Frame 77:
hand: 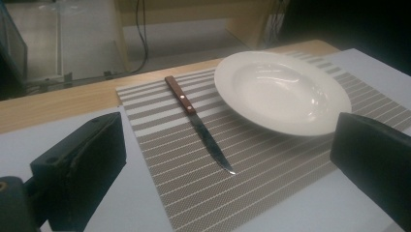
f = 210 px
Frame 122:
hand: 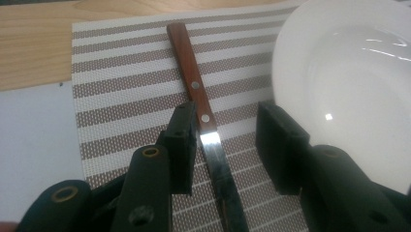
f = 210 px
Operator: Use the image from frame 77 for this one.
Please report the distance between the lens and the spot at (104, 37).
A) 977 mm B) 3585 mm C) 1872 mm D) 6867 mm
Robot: C
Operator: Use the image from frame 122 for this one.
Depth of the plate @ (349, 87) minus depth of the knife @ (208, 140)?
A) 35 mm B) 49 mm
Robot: A
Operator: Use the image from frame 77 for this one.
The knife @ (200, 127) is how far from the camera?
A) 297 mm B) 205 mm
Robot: A
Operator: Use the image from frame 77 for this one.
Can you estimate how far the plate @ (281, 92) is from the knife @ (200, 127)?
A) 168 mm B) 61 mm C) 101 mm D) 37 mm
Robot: A
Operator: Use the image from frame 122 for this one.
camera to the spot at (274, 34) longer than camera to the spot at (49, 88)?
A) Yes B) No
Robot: A
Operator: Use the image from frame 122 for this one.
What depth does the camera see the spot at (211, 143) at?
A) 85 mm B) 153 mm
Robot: B
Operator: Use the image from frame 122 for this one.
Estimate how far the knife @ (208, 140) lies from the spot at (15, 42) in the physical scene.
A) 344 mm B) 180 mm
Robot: B
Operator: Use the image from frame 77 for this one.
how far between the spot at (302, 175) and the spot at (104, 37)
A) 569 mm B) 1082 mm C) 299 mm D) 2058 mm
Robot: D
